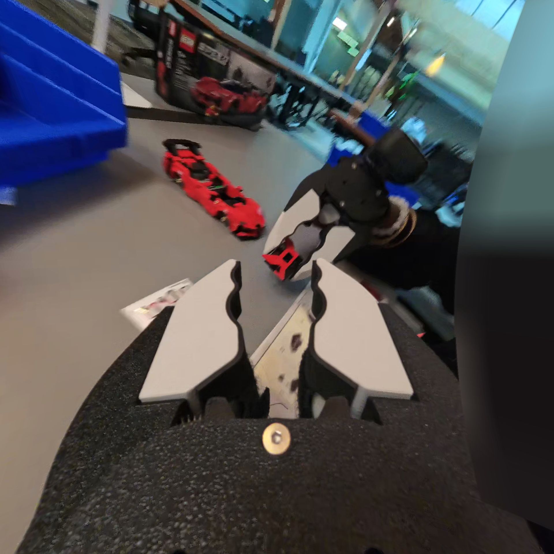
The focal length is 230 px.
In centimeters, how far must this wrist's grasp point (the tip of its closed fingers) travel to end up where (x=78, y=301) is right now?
16.1

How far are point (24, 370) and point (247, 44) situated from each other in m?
2.925

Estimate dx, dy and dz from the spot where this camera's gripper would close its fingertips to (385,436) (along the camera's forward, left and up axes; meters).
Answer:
(-0.095, -0.024, -0.043)

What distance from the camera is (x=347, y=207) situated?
10.22 inches

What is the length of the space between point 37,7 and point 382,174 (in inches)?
165.80

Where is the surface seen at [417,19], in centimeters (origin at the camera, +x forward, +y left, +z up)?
(499.6, -301.1, 554.2)

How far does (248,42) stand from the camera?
230.8 cm

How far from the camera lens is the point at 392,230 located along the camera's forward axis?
317 millimetres

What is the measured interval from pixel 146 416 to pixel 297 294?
0.836 ft

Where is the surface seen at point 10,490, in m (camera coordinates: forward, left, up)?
(0.114, 0.131, -0.104)

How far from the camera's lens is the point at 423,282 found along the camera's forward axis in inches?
16.12

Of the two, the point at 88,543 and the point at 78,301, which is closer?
the point at 88,543

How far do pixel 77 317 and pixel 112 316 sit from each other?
2.1 centimetres

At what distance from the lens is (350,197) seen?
259mm

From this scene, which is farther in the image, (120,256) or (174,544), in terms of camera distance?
(120,256)

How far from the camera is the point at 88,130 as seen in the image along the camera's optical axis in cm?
23.0

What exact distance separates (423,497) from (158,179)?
0.387m

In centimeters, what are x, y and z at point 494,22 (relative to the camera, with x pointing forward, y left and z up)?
(452.4, -423.8, 495.7)

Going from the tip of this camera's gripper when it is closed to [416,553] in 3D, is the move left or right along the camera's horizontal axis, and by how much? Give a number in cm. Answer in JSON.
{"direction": "right", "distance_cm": 2.2}

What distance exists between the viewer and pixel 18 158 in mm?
187

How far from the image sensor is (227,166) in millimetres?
458

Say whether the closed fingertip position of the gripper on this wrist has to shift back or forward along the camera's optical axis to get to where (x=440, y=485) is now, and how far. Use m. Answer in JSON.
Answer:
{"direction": "back", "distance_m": 0.101}

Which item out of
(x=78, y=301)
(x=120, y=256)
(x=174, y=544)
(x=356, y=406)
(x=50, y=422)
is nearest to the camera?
(x=174, y=544)

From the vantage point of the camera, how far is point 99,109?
0.261 metres

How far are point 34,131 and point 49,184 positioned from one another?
0.194 ft

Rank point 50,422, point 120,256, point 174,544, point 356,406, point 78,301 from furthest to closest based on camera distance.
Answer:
point 120,256 > point 78,301 > point 50,422 > point 356,406 > point 174,544
